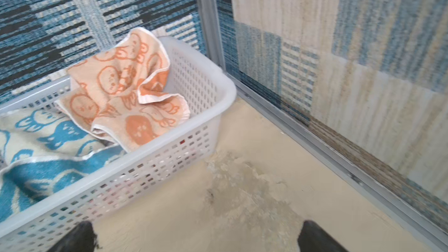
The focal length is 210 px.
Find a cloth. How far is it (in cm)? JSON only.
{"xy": [117, 103], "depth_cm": 33.1}
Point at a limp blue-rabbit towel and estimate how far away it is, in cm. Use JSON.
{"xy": [23, 132], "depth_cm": 30.1}
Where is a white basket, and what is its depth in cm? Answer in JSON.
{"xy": [21, 238], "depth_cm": 21.7}
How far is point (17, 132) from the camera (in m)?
0.298
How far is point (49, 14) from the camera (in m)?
0.385
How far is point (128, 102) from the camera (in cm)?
35.5
